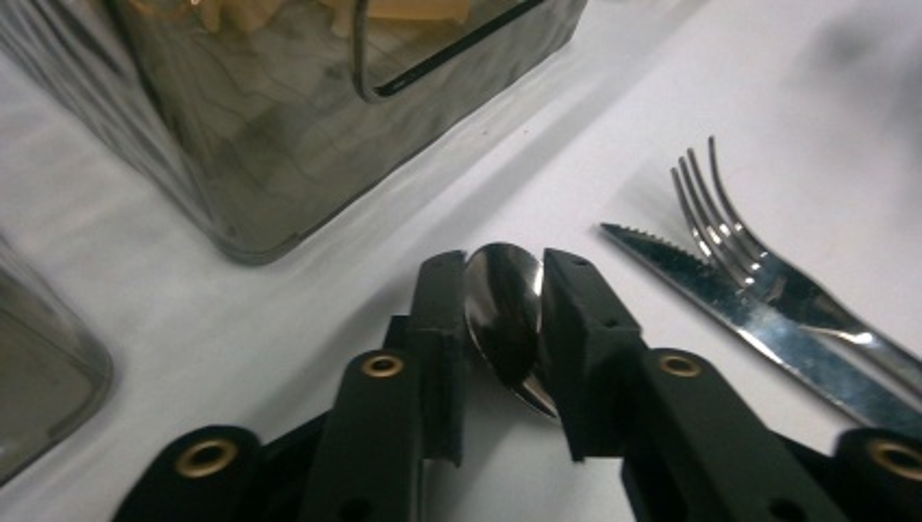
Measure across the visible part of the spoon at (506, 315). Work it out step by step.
Real size ≈ 2.8 cm
Edge pixels: (499, 245), (514, 392)
Apparent size = sqrt((514 - 499)^2 + (392 - 245)^2) = 148 px
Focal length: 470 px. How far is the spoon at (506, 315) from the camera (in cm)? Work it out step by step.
Distance = focal length * real size / apparent size = 470 * 2.8 / 148 = 8.9 cm
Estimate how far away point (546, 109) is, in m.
0.16
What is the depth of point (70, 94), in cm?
11.0
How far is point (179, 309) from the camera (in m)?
0.10
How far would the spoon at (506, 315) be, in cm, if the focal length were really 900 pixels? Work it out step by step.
Distance = focal length * real size / apparent size = 900 * 2.8 / 148 = 17.0 cm
